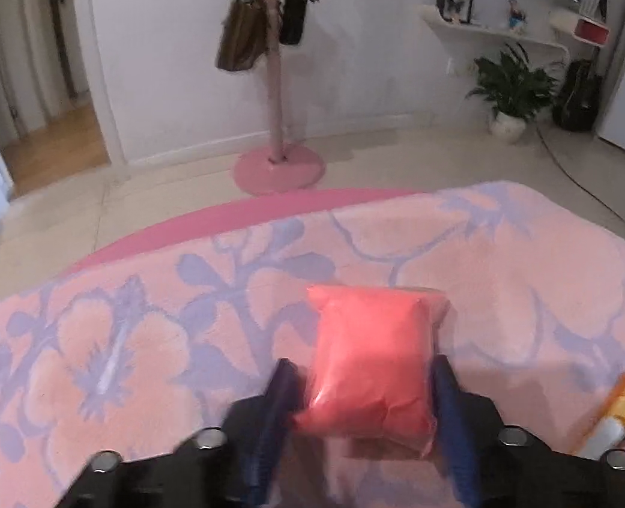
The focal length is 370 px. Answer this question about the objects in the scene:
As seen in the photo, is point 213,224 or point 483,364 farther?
point 213,224

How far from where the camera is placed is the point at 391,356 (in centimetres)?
10.9

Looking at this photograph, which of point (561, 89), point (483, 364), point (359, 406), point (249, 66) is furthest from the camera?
point (561, 89)

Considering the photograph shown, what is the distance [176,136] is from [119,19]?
570mm

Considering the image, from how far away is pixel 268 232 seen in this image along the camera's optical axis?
17.2 centimetres

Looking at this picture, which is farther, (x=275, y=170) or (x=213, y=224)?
(x=275, y=170)

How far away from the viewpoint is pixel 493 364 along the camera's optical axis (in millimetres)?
125

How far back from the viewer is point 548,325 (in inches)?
5.24

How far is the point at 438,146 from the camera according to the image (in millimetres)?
1623

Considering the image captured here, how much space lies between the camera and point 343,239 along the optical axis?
16.8 centimetres

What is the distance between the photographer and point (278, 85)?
1226mm

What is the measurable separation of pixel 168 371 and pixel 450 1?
176.5 centimetres

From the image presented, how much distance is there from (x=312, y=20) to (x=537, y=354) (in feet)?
4.917

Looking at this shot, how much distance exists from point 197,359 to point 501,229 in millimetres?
152

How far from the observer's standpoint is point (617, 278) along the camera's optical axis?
0.477ft

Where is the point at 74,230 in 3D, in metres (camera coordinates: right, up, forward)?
(-0.975, 0.108, 1.280)

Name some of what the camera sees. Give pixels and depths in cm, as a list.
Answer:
- red plastic-wrapped packet (368, 359): 10.9 cm
- pink flowered blanket (124, 348): 13.4 cm

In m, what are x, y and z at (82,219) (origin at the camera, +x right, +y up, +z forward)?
(-0.967, 0.156, 1.326)
